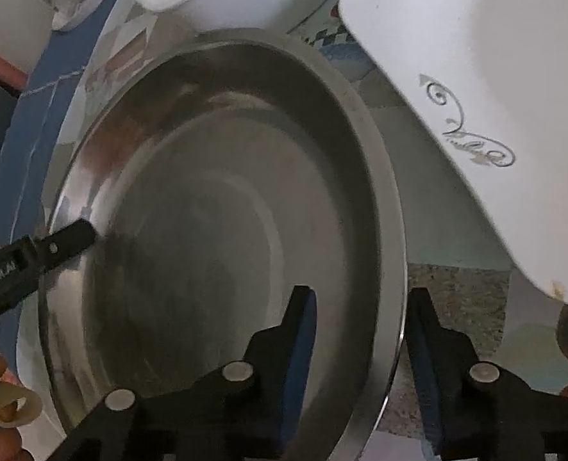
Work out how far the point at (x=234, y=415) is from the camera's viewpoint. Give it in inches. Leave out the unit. 2.9
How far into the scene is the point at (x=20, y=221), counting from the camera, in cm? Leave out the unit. 36.4
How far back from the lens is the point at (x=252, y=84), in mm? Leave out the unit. 179
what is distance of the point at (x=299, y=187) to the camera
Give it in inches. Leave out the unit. 6.5
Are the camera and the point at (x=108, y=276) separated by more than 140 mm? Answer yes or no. Yes.
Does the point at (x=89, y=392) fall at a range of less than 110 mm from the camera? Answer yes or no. No.
